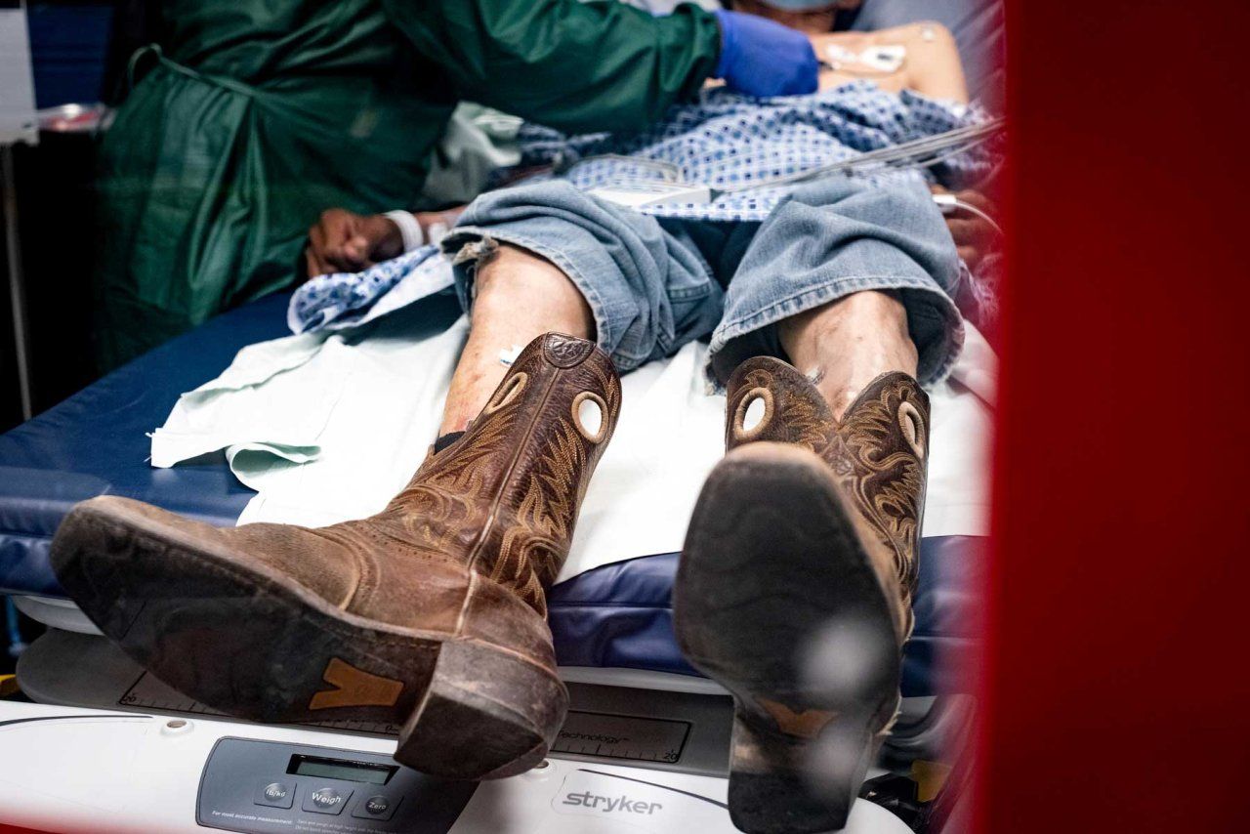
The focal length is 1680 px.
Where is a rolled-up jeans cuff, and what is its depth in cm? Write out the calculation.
Location: (913, 293)
Endpoints: (713, 335), (960, 317)
Size in the image = √((960 − 713)² + (335 − 317)²) = 248 px
True size ≈ 18.7 cm
Distance from the camera = focal length × true size / size in the image = 1680 × 18.7 / 248 = 126.7 cm
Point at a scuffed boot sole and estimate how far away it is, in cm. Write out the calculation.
Location: (299, 649)
Endpoints: (52, 556), (550, 739)
Size in the image = √((550 − 52)² + (739 − 556)²) = 531 px
True size ≈ 29.6 cm
Distance from the camera = focal length × true size / size in the image = 1680 × 29.6 / 531 = 93.6 cm
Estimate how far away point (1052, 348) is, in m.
0.76
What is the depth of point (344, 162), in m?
1.62
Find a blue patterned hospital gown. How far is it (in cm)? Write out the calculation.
Location: (699, 156)
Endpoints: (299, 291), (974, 106)
Size in the image = √((974 − 299)² + (291 − 106)²) = 700 px
True size ≈ 70.5 cm
Distance from the camera = focal length × true size / size in the image = 1680 × 70.5 / 700 = 169.2 cm
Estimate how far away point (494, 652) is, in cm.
96.7
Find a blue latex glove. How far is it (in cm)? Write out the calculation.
Location: (764, 57)
Endpoints: (720, 36), (815, 80)
Size in the image = √((815 − 720)² + (80 − 36)²) = 105 px
True size ≈ 10.8 cm
Distance from the camera = focal length × true size / size in the image = 1680 × 10.8 / 105 = 172.8 cm
